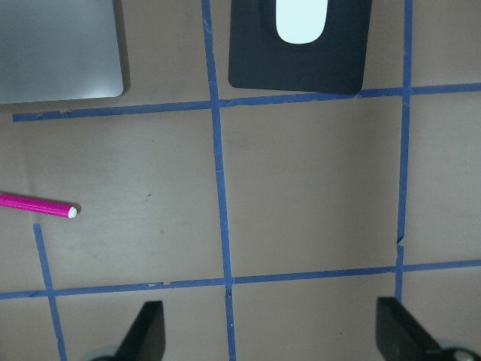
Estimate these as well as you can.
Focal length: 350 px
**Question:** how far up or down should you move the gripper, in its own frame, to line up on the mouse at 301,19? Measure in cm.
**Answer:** It's 21.4 centimetres up in the gripper's frame.

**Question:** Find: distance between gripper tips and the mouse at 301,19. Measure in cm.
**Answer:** Looks like 34.5 centimetres.

